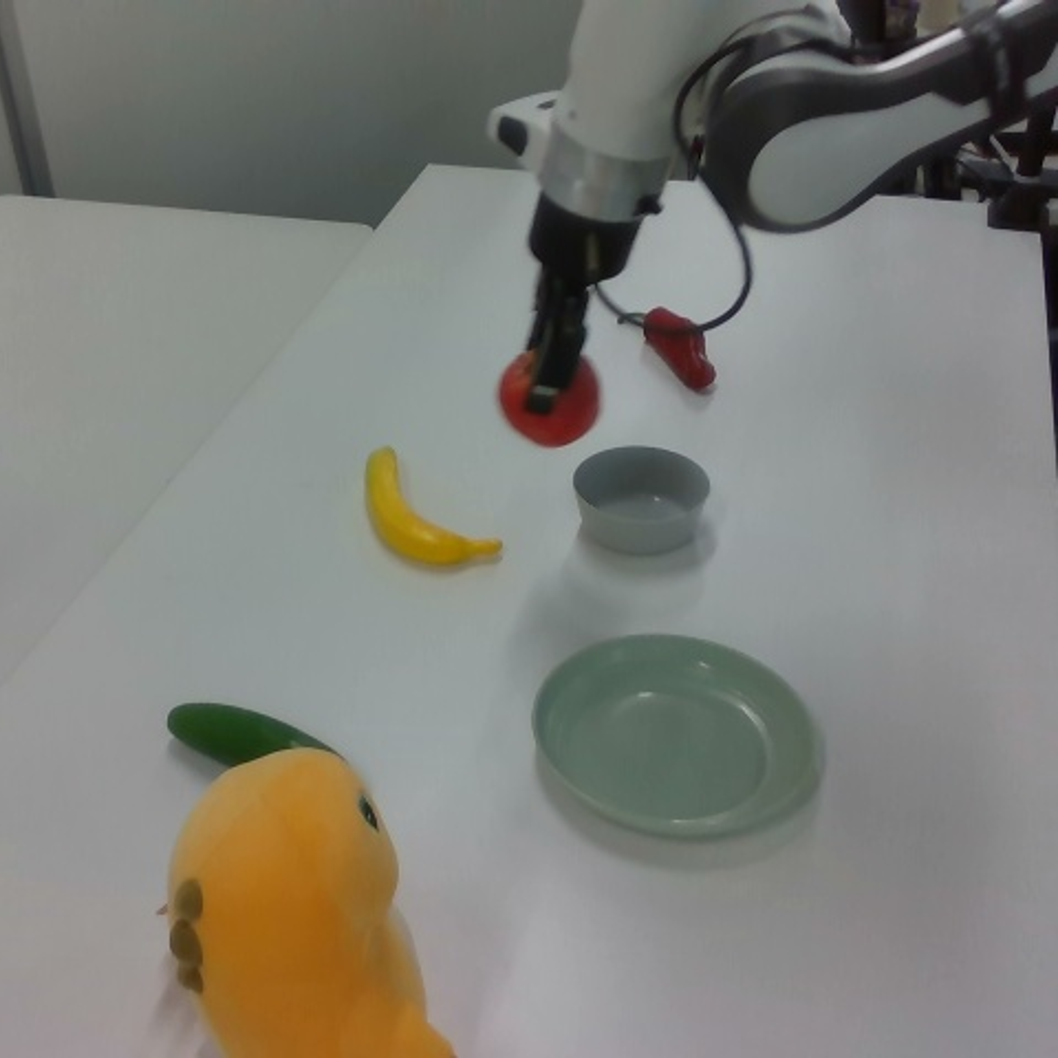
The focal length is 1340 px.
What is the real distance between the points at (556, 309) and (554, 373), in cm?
4.8
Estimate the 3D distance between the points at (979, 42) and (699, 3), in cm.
15.7
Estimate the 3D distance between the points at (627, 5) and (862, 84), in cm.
14.7
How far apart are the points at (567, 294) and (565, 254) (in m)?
0.03
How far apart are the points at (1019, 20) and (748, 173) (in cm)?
15.8
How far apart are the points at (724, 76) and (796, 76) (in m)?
0.06
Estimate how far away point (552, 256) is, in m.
0.94
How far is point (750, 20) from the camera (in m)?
0.82
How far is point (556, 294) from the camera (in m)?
0.95
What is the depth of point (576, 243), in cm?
92.3
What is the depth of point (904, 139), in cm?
76.2
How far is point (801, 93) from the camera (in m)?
0.76
